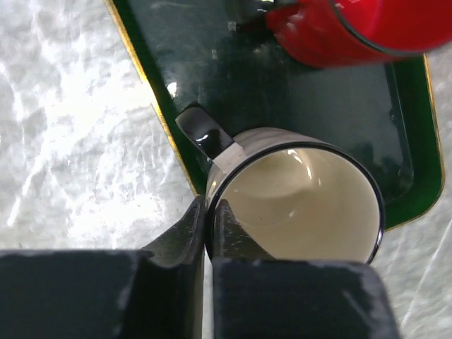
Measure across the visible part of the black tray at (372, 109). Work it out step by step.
Physical size ≈ 20.9 cm
Edges: (151, 85), (438, 138)
Size in the image = √((438 − 151)² + (138 − 85)²) = 292 px
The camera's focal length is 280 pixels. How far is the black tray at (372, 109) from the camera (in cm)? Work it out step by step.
Distance from the camera = focal length × physical size ÷ size in the image = 280 × 20.9 ÷ 292 = 20.0 cm
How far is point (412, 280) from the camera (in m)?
0.265
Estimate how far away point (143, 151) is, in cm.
20.5
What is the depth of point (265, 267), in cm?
3.3
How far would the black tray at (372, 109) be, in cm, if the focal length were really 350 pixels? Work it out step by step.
Distance from the camera = focal length × physical size ÷ size in the image = 350 × 20.9 ÷ 292 = 25.1 cm
